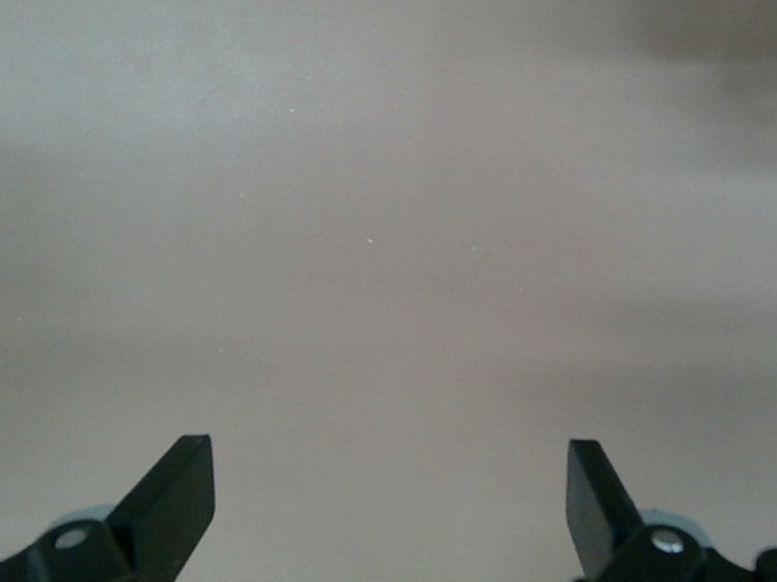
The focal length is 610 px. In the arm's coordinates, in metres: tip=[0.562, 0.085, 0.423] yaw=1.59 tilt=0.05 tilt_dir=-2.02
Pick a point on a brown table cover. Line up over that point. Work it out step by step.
Brown table cover: at (400, 169)
Where the gripper would land: (438, 254)
Gap right in the picture ≈ -0.035 m
Gap up in the picture ≈ 0.083 m
Picture right, in the arm's axes = (cos(yaw), sin(yaw)) = (cos(1.59), sin(1.59)) = (-0.019, 1.000)
Picture up, in the arm's axes = (-sin(yaw), cos(yaw)) = (-1.000, -0.019)
Move = gap right × picture right + gap up × picture up = -0.035 × (-0.019, 1.000) + 0.083 × (-1.000, -0.019) = (-0.082, -0.037) m
New position = tip + move = (0.562, 0.085) + (-0.082, -0.037) = (0.480, 0.048) m
Distance to move = √((-0.082)² + (-0.037)²) = 0.090 m
Already lined up (within 0.02 m)? 0.090 ≥ 0.02, so no
